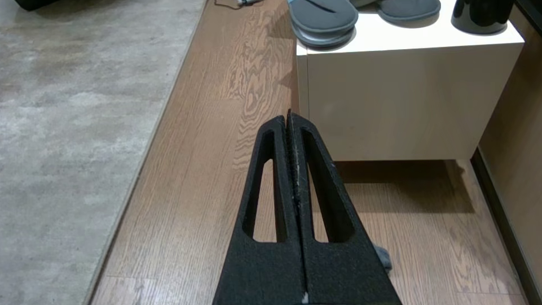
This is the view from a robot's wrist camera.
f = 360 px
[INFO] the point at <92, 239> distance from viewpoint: 89.0 cm
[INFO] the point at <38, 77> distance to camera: 139.8 cm
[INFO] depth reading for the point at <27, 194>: 100.4 cm
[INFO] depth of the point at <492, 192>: 86.9 cm
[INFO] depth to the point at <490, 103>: 72.5 cm
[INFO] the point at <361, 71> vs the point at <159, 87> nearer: The point at <361, 71>
